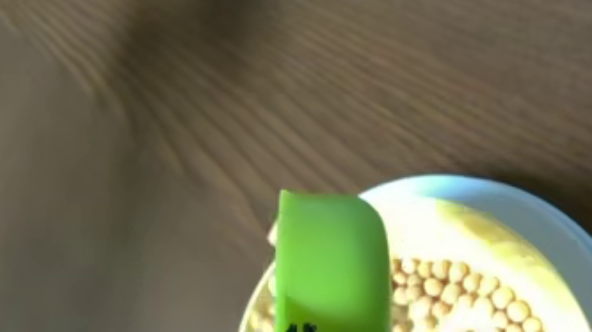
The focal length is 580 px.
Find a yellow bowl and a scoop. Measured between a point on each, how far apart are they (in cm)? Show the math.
Yellow bowl: pixel (436, 231), depth ≈ 19.4 cm
Scoop: pixel (333, 258), depth ≈ 11.4 cm
Gap in the image plane ≈ 4.5 cm
Depth gap = 19.4 - 11.4 = 8.0 cm
Straight-line distance = √(gap in the image plane² + depth gap²) = √(4.5² + 8.0²) = 9.2 cm
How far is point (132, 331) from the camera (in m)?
0.361
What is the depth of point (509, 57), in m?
0.285
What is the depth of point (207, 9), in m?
0.426
